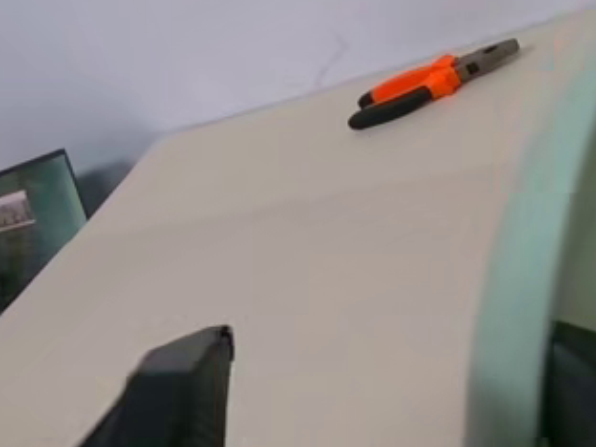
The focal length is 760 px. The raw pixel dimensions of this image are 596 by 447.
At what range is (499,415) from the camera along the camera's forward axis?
90 millimetres

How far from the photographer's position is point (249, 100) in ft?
2.679

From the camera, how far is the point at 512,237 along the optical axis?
0.322ft

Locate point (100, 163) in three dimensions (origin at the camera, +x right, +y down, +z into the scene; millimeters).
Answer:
(-253, -76, 979)

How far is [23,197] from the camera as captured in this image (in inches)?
39.27

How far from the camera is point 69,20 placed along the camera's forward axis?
85.1 cm

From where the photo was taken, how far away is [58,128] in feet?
3.189

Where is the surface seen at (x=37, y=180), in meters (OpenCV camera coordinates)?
(-0.334, -0.054, 0.977)

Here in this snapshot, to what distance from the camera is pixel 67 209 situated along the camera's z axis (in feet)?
3.157

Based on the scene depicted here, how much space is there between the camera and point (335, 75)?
74.3cm

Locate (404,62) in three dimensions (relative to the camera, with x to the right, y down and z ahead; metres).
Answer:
(0.097, -0.146, 0.700)

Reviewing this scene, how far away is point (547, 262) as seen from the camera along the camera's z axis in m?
0.092
